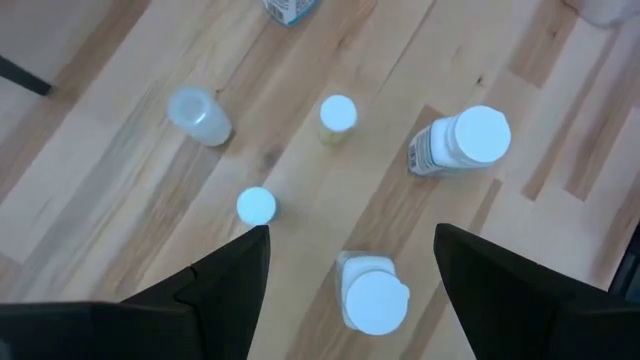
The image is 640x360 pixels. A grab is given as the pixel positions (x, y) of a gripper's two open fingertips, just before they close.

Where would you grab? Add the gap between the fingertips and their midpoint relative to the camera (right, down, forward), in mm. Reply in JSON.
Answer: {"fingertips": [[324, 287], [410, 286]], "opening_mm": 61, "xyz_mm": [32, 72, 226]}

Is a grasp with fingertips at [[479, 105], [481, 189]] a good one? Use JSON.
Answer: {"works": true}

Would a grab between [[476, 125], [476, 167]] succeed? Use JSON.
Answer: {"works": false, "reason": "too_narrow"}

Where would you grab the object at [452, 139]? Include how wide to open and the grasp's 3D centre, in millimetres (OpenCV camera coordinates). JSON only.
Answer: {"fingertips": [[418, 109], [490, 180]], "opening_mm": 76, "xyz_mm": [99, -29, 243]}

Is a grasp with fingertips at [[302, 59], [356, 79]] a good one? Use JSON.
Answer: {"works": false, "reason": "misses"}

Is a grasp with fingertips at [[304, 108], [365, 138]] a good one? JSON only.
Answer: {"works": true}

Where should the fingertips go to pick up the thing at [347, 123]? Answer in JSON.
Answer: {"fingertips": [[306, 114], [361, 135]]}

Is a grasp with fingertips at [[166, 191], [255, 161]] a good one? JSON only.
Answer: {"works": false, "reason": "misses"}

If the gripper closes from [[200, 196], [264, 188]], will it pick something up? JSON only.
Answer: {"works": false, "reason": "finger_hits_object"}

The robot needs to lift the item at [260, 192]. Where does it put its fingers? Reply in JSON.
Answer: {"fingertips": [[253, 236], [269, 178]]}

